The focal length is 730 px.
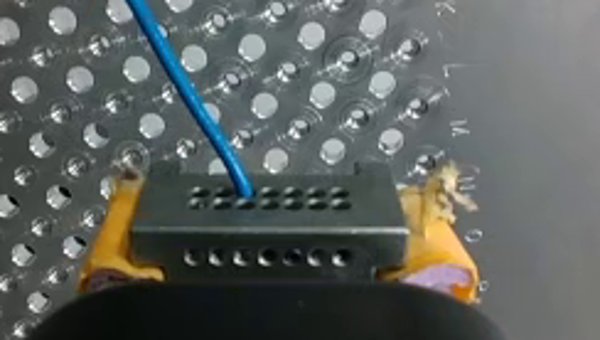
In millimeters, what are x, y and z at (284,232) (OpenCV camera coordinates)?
(-3, 10, 117)

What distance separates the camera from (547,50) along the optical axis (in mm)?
241

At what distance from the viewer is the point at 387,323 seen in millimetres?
82

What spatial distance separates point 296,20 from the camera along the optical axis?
0.240 m

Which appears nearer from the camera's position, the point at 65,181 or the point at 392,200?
the point at 392,200

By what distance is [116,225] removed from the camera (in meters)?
0.125

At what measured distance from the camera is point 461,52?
0.242 meters

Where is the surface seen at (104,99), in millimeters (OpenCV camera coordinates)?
(-67, -24, 250)

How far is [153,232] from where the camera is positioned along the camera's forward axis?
117 millimetres

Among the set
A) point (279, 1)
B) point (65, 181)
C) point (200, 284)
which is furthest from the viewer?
point (65, 181)

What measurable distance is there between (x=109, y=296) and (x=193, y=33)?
0.169m

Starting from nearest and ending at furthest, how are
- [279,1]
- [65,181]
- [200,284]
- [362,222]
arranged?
1. [200,284]
2. [362,222]
3. [279,1]
4. [65,181]

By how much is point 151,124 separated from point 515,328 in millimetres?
151

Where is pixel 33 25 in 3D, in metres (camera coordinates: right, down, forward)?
(-0.089, -0.048, 0.243)

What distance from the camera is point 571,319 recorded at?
27.2 cm

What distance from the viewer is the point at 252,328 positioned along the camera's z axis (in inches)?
3.18

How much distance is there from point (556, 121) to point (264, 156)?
98mm

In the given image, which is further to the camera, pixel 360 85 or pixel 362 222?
pixel 360 85

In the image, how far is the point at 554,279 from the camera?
267mm

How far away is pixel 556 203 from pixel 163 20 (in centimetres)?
14.7

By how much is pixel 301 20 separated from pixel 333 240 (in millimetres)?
136

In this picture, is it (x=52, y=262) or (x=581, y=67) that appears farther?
(x=52, y=262)

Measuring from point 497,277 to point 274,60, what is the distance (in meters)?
0.112
